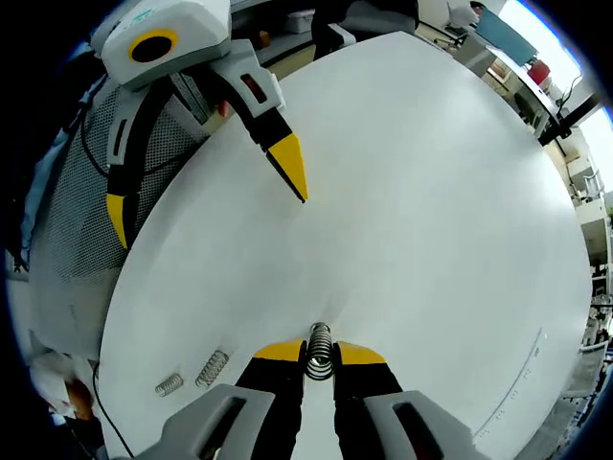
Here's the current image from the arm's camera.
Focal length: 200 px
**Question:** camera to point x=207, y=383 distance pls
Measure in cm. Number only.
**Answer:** 15.3

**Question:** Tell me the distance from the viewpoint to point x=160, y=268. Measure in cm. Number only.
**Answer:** 17.0

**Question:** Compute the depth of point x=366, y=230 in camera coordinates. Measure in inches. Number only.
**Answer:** 7.0

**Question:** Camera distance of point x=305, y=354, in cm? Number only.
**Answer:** 9.7

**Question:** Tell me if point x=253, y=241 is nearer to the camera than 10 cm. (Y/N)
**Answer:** N.

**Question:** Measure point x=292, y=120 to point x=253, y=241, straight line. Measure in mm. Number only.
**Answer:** 141

